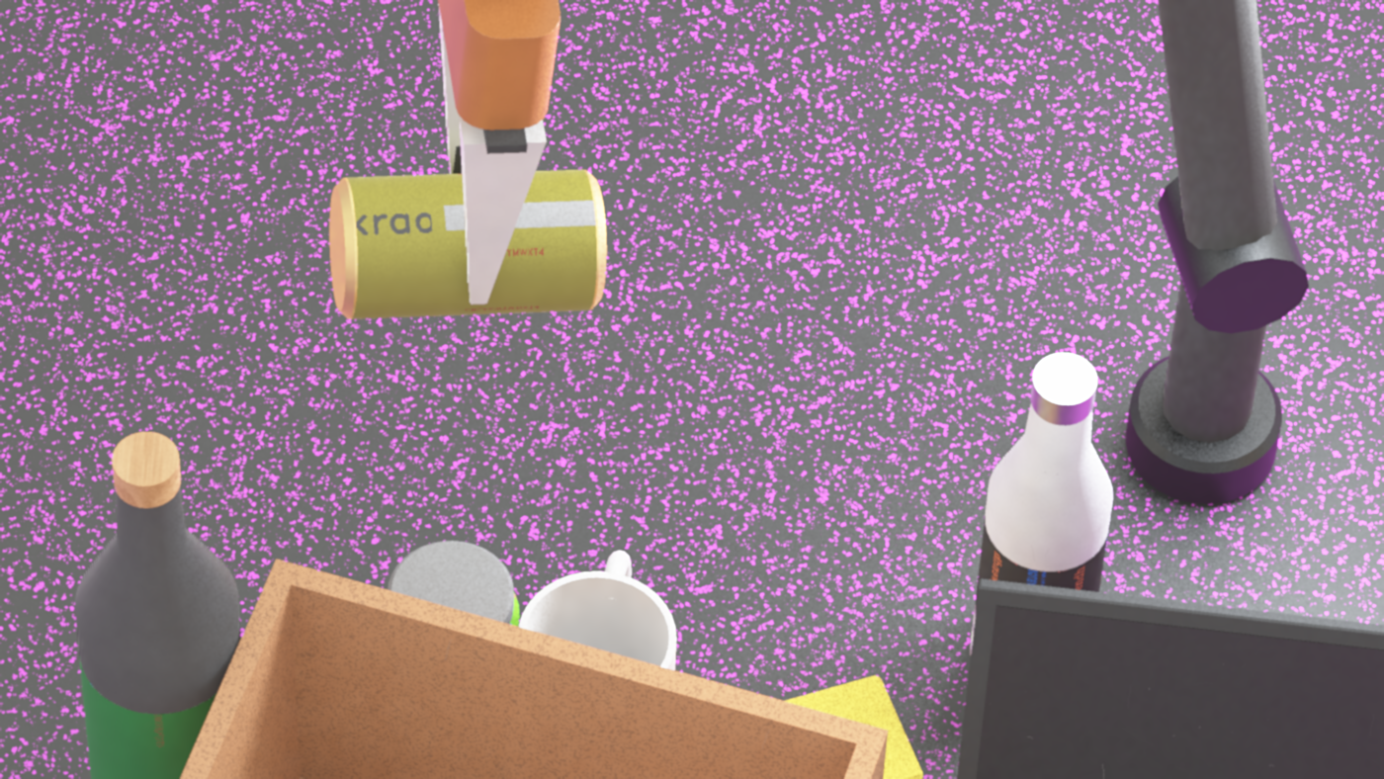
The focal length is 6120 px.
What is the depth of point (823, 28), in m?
3.292
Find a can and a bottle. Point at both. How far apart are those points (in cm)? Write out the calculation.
Can: at (425, 247), depth ≈ 282.3 cm
Bottle: at (151, 624), depth ≈ 280.1 cm
Offset in the image plane ≈ 21.3 cm
Depth offset = 282.3 - 280.1 = 2.2 cm
Distance = √(offset in the image plane² + depth offset²) = √(21.3² + 2.2²) = 21.4 cm
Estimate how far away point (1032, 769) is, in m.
2.883
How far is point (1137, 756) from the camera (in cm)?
287.3
